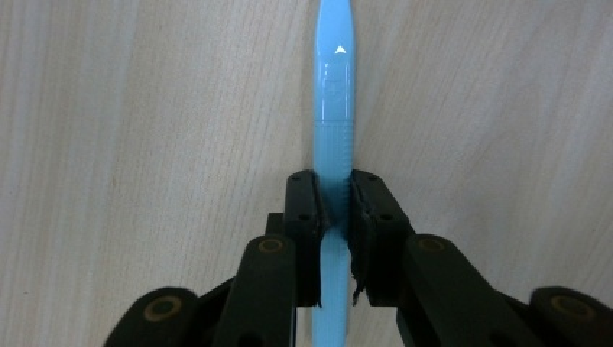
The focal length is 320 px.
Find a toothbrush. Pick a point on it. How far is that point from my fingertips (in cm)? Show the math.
Where the fingertips would meet: pixel (333, 194), depth: about 11.4 cm
Toothbrush: pixel (334, 41), depth: about 8.4 cm
Forward = object depth - fingertip depth = 8.4 - 11.4 = -3.0 cm
Right of the fingertips: about -0.2 cm
Down from the fingertips: about -4.3 cm
Total distance = sqrt(forward^2 + right^2 + down^2) = sqrt((-3.0)^2 + (-0.2)^2 + (-4.3)^2) = 5.2 cm
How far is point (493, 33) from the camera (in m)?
0.10
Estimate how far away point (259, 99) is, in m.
0.11
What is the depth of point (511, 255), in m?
0.12
